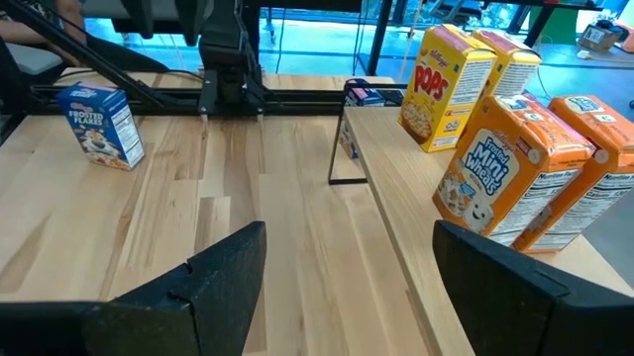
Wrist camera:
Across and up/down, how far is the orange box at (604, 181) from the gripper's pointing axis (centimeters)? Go 18.8 cm to the right and 2.5 cm down.
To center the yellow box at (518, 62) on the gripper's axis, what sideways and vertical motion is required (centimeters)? To center the yellow box at (518, 62) on the tool axis, the gripper moves 18.6 cm to the right and 5.2 cm up.
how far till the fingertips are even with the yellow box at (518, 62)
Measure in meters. Approx. 0.245 m.
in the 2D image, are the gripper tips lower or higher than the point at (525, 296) The gripper tips are higher in the 2D image.
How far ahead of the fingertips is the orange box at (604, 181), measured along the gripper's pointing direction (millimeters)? I'd say 113 mm.
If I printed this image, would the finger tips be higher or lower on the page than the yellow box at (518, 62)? The finger tips are lower in the image.
